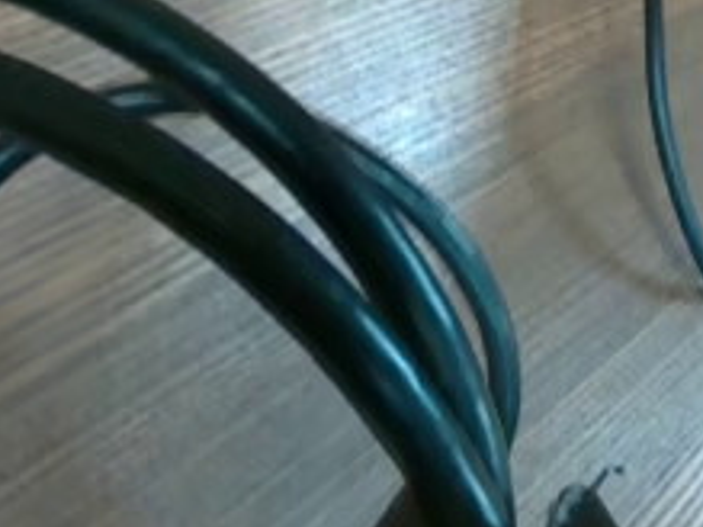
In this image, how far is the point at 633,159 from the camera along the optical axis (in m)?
0.318

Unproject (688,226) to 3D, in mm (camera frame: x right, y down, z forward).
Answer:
(109, -12, 325)

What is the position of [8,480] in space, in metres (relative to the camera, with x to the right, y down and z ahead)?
(-0.061, 0.038, 0.203)

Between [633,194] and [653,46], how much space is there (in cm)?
5.0

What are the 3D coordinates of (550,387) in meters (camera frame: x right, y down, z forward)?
(0.056, 0.034, 0.287)

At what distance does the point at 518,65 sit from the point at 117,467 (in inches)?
6.01

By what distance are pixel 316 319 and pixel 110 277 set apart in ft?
0.486

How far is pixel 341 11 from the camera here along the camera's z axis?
255 millimetres

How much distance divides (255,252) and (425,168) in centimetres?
19.6

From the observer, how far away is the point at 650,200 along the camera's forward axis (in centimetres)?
32.1

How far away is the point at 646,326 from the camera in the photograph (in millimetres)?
315

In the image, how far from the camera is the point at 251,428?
0.233 meters

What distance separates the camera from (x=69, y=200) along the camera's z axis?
0.213m

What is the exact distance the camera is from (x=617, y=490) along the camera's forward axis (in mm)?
301

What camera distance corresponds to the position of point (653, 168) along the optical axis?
324 mm

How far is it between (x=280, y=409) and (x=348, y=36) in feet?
0.296

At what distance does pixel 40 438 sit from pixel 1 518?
0.015m

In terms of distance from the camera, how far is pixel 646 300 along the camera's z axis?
316 mm
